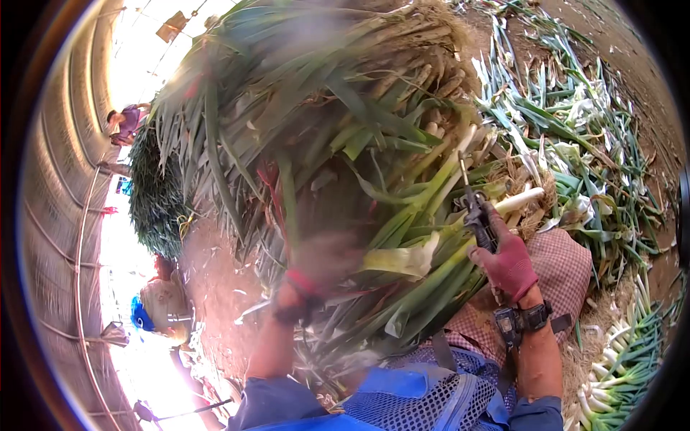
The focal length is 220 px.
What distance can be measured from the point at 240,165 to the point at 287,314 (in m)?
0.281

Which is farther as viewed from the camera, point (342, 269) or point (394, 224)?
point (394, 224)

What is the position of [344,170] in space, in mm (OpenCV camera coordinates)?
(-33, -104, 462)

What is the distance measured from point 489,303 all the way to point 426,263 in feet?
0.617

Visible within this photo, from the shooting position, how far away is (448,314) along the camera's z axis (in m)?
0.484

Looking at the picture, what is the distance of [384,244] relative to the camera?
1.563ft

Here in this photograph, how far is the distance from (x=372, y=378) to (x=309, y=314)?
0.536 feet

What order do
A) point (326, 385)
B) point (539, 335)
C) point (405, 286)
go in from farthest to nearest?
point (326, 385) > point (405, 286) > point (539, 335)

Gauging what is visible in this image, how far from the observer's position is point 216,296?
1.372 meters

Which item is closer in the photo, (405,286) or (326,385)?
(405,286)

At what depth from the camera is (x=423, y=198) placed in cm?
47.2

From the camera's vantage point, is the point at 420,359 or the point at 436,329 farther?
the point at 436,329

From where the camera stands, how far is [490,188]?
458 mm

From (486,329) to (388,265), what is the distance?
246 mm

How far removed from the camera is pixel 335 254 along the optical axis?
0.337 metres

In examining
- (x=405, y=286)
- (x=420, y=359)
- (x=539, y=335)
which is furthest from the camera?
(x=405, y=286)

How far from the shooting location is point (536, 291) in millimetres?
229

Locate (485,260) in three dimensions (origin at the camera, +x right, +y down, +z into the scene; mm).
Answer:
(188, 63, 288)

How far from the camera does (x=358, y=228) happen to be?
0.498 meters

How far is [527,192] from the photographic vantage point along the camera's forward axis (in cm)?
39.9

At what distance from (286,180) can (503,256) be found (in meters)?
0.413

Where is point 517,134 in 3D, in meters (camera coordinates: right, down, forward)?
(0.448, -0.239, 0.474)

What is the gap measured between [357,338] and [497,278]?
328 mm
